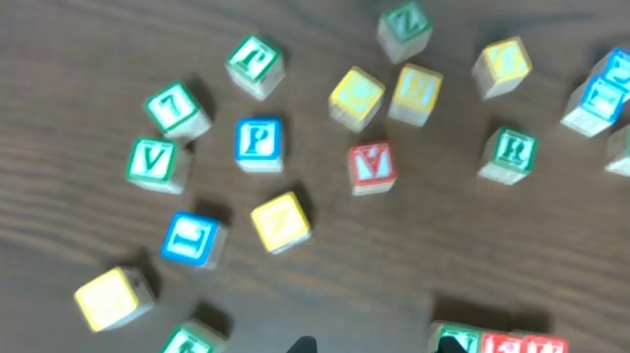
**Question:** For a robot that picked up the yellow-edged cube at (x=417, y=87), which way would it carry it to reach the green-topped cube at (x=256, y=58), left or right in the frame?
[A] right [B] left
**Answer:** B

**Question:** With the yellow-topped cube at (x=279, y=220) as the reference, is the yellow-edged cube at (x=417, y=87) to its left or right in the image?
[A] left [B] right
**Answer:** B

**Question:** Is the width of the yellow-edged cube at (x=417, y=87) small enough for fingers that open to 6 centimeters?
[A] No [B] Yes
**Answer:** B

**Question:** Take the yellow-topped cube at (x=279, y=220) as the reference point: in the frame, is the green-topped cube at (x=256, y=58) up or down from it?
[A] down [B] up
**Answer:** B

**Question:** For moving the yellow-edged cube at (x=417, y=87) to the yellow-topped cube at (x=279, y=220), state the direction in the image: up or down.
[A] down [B] up
**Answer:** A

**Question:** Would a 5 centimeters gap between the fingers be wide enough for the yellow-topped cube at (x=279, y=220)?
[A] Yes [B] No
**Answer:** A

